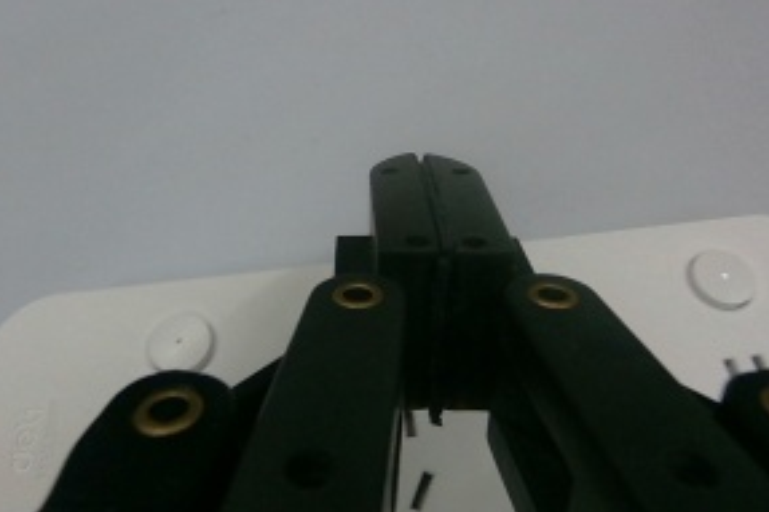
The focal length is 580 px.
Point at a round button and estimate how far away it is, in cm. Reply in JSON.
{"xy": [722, 280], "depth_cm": 13.4}
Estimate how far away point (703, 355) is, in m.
0.127
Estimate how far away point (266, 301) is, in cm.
13.6
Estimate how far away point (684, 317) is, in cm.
13.1
